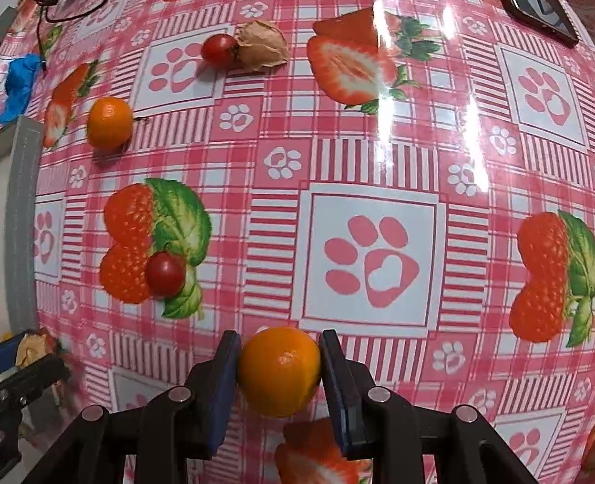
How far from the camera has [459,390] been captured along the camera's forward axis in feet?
0.435

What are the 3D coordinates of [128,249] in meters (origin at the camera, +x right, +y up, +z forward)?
(-0.106, -0.003, 0.164)

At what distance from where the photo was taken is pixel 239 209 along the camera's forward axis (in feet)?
0.507

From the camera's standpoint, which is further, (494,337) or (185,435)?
(494,337)

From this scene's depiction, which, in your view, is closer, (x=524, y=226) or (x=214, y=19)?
(x=524, y=226)

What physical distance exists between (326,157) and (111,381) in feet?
0.674

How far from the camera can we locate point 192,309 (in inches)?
6.13

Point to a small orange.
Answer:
(279, 371)

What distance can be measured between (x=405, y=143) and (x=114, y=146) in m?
0.172

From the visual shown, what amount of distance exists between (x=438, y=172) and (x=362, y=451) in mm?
134

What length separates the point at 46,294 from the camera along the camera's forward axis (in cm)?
17.6

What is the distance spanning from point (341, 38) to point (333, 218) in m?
0.116

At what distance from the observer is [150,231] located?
16.2cm

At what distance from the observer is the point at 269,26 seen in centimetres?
13.8

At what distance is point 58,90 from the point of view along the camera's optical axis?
0.188 meters

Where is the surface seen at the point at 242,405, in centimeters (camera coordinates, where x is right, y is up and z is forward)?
(-3.1, -9.4, 14.9)

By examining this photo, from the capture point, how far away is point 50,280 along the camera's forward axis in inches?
6.93

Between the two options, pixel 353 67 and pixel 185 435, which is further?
pixel 353 67
